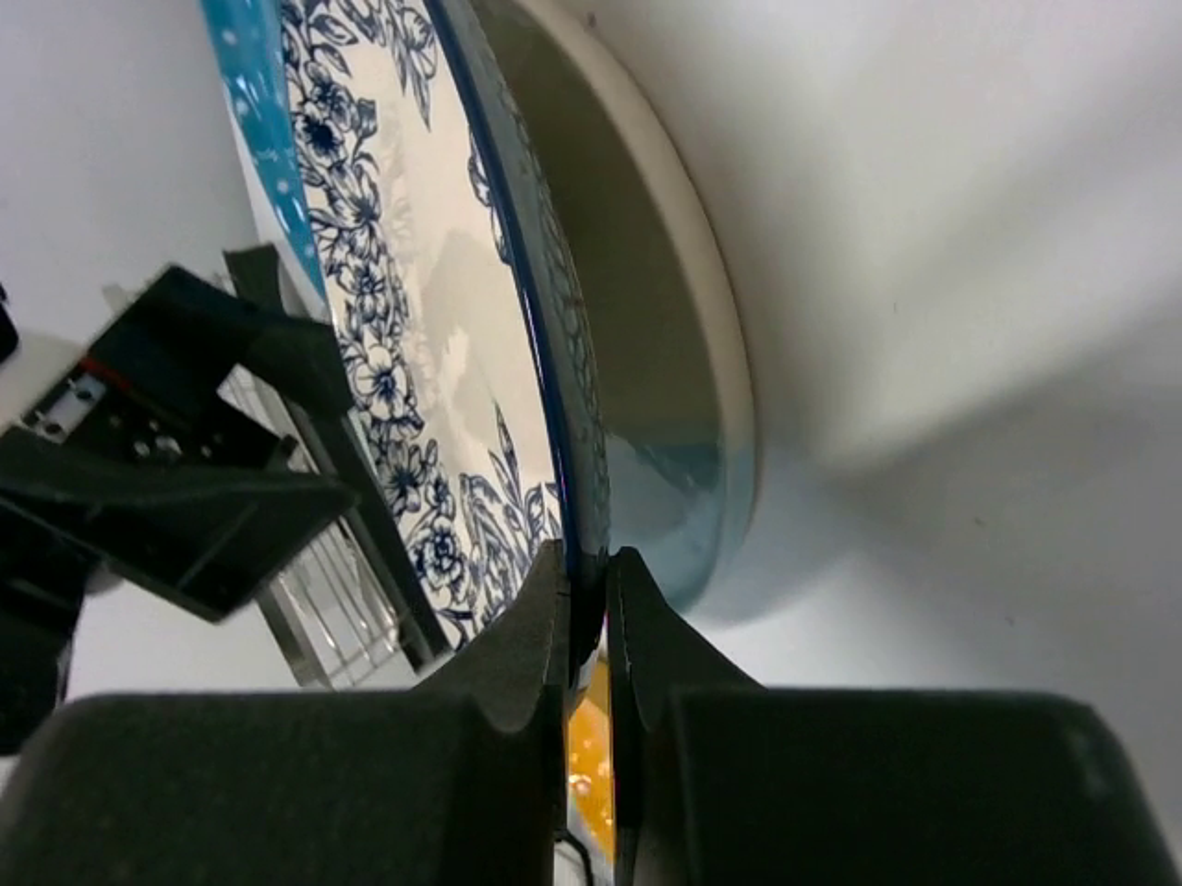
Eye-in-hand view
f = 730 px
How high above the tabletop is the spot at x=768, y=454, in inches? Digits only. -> 0
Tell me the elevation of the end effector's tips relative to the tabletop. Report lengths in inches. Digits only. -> 2
